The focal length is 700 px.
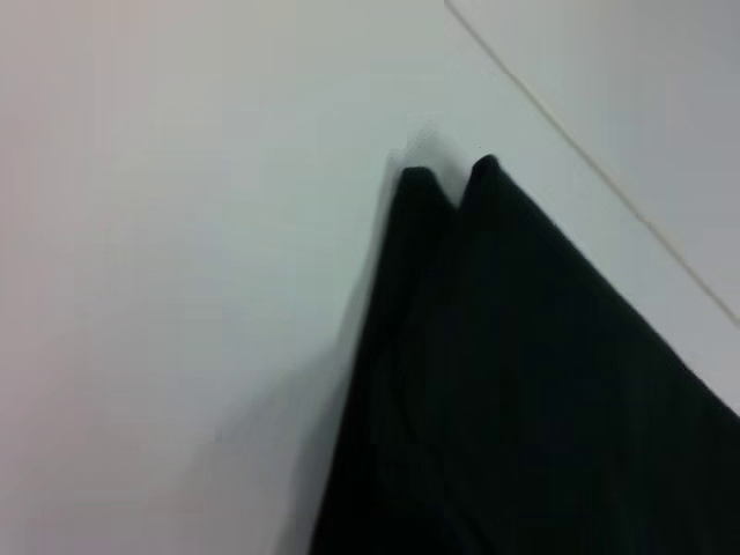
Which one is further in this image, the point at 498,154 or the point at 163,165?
the point at 498,154

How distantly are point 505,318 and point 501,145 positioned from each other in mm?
87

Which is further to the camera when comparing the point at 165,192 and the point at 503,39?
the point at 503,39

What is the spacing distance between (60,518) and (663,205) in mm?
375

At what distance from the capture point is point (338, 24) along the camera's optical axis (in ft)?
0.839

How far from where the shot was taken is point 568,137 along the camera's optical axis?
0.360 metres

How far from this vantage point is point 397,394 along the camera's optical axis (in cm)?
22.7

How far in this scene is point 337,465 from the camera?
20.4 cm

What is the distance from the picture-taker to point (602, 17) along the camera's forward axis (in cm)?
42.7

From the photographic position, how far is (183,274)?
18.5cm

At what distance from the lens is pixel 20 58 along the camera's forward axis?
0.170 meters

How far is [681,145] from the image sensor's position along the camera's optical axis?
46.9 centimetres

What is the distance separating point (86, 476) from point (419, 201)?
0.151 metres

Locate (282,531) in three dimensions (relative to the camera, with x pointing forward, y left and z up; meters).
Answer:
(0.185, 0.021, -0.066)

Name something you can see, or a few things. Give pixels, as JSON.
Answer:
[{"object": "black shirt", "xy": [531, 380]}]

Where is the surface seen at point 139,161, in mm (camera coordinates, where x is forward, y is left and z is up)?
(185, 58, 31)

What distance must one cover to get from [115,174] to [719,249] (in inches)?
16.38

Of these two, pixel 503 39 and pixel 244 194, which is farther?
pixel 503 39
